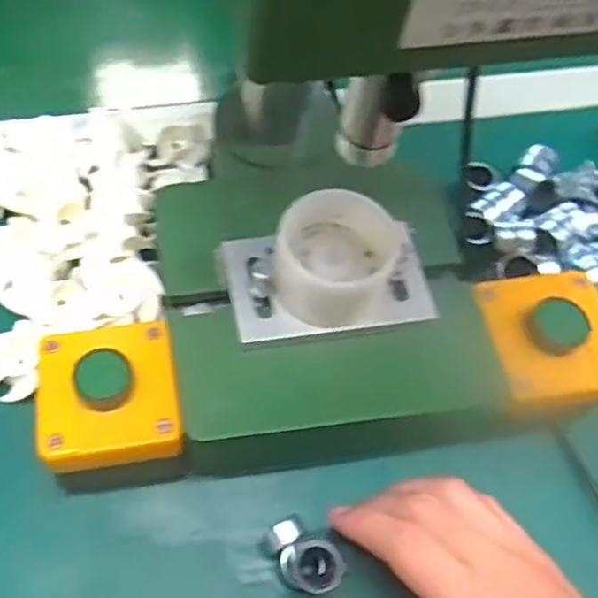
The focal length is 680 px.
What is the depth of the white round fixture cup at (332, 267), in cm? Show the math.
Opposite edges: (340, 189), (340, 327)
Real size ≈ 6.8 cm
Size in the image = 327 - 189 = 138 px
Distance from the camera = focal length · real size / size in the image = 680 · 6.8 / 138 = 33.5 cm
